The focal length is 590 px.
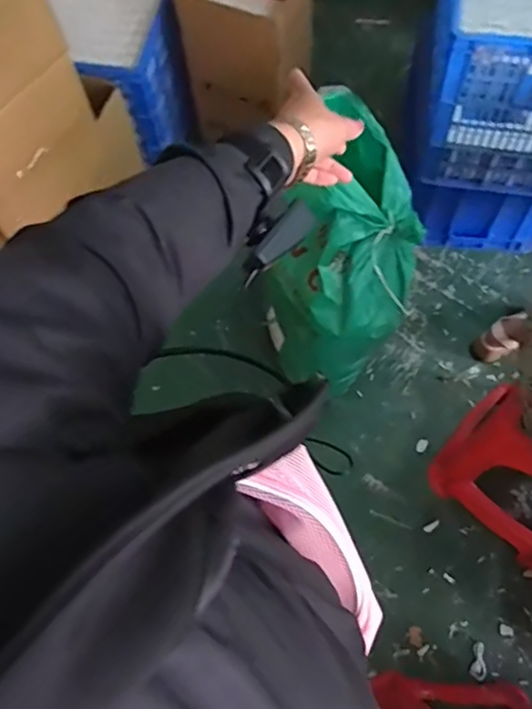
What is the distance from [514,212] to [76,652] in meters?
1.719

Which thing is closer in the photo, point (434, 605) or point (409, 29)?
point (434, 605)

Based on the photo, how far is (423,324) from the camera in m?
1.677

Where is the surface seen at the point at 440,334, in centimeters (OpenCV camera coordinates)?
(50.6, -5.6, 166.4)

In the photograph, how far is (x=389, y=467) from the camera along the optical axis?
1504mm

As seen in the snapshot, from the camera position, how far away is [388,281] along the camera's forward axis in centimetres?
122.0

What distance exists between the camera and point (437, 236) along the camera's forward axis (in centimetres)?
177.0

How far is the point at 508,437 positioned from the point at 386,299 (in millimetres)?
385

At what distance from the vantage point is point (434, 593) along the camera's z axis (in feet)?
4.491

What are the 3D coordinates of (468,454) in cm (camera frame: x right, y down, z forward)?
(45.3, 22.4, 126.7)

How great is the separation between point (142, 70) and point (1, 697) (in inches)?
69.51

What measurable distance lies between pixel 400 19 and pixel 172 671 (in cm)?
231.4

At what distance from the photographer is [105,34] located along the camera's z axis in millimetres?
1912

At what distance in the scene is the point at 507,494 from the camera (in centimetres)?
144.4

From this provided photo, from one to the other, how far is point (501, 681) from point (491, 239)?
120.1 cm

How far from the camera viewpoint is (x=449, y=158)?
1410mm

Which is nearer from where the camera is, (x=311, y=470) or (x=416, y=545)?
(x=311, y=470)

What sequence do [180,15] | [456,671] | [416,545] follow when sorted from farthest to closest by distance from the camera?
[180,15], [416,545], [456,671]

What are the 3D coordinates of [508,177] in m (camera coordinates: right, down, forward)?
(0.606, -0.438, 1.444)

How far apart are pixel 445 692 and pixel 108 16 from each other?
2084 millimetres

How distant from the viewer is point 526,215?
1.589m

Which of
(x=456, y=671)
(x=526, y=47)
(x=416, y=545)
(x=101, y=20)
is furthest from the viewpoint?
(x=101, y=20)
